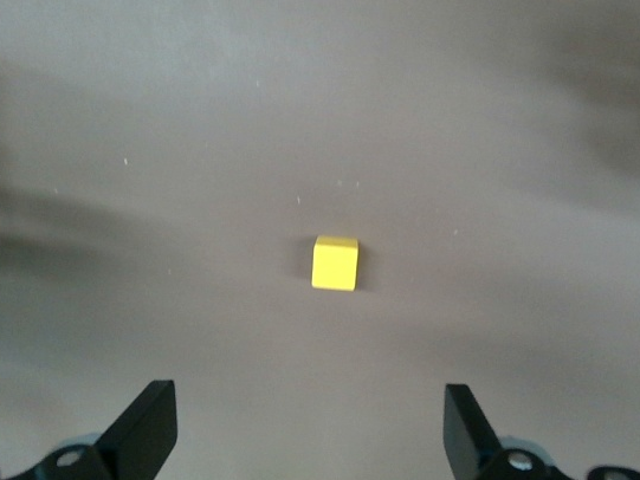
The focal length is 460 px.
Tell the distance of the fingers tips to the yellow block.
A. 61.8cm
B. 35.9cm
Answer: B. 35.9cm
